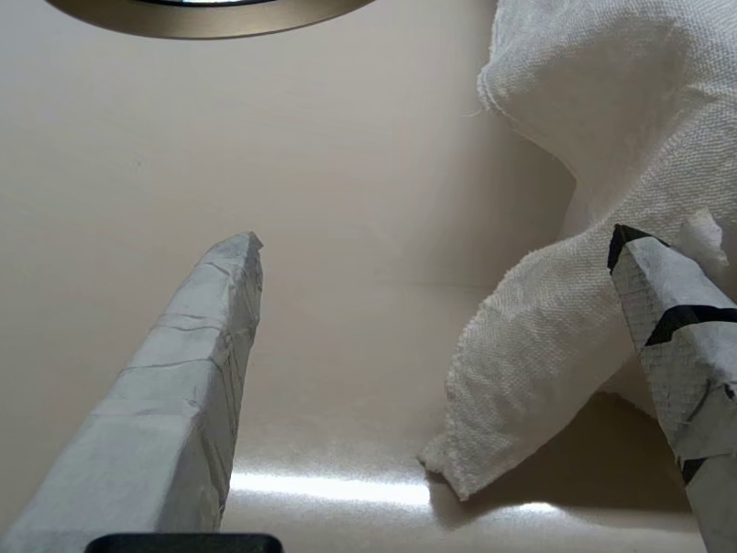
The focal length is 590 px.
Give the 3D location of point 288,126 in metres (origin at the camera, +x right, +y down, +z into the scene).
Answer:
(-0.044, -0.082, 0.323)

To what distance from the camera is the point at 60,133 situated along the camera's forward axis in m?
0.320

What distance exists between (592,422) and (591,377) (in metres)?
0.078

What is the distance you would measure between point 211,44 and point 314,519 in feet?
0.943

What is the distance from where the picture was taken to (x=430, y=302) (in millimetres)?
265

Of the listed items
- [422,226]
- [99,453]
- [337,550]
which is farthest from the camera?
[422,226]

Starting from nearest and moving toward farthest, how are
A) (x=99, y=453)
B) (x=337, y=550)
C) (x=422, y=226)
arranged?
(x=99, y=453) → (x=337, y=550) → (x=422, y=226)

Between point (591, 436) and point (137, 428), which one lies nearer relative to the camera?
point (137, 428)

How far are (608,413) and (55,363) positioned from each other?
23.1 cm

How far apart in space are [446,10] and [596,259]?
11.26 inches

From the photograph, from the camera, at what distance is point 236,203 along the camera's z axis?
29.6 cm

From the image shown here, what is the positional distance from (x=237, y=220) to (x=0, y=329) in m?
0.114

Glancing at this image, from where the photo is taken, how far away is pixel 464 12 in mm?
377

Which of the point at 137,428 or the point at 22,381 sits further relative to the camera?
the point at 22,381

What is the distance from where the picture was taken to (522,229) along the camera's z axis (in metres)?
0.284

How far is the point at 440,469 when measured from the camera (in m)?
0.217

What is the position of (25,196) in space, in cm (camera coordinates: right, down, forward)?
(-17.2, -4.0, 29.7)

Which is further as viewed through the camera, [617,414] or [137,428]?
[617,414]

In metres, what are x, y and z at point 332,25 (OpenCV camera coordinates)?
(-0.023, -0.162, 0.376)

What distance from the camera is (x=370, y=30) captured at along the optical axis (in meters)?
0.370

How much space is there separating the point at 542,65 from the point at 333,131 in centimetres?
16.4

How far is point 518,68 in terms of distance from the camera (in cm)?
18.2

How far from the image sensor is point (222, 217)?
291mm
